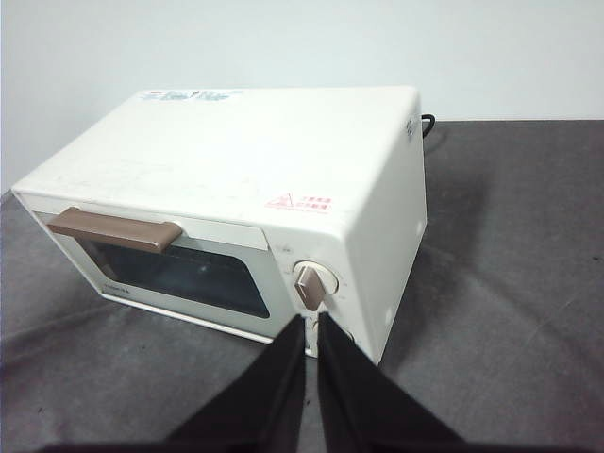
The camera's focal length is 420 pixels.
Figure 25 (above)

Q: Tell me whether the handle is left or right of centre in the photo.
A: left
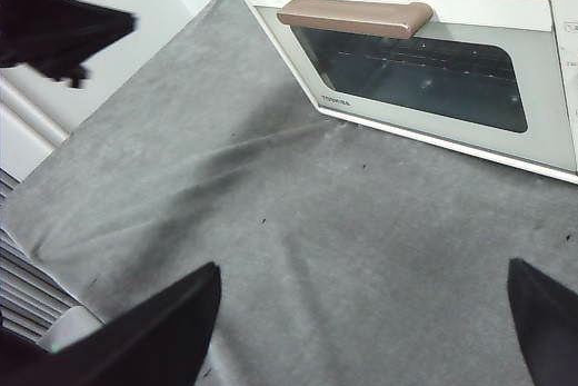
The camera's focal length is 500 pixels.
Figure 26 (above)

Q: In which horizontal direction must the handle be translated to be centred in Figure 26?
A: left
